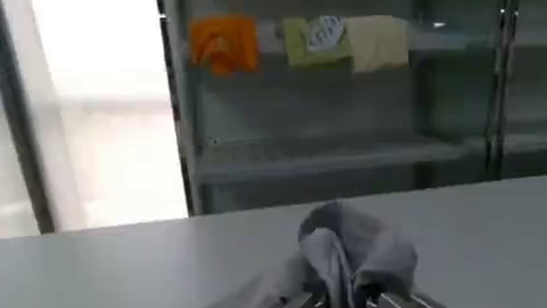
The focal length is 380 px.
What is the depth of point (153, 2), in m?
1.443
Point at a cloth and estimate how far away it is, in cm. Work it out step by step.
Location: (222, 37)
Edges: (190, 48), (256, 43)
Size in the image = sqrt((256 - 190)^2 + (48 - 43)^2) = 66 px
True size: about 17.8 cm
Distance = focal length * true size / size in the image = 380 * 17.8 / 66 = 102.5 cm
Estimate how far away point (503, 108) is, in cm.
119.4
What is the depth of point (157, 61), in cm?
151.2
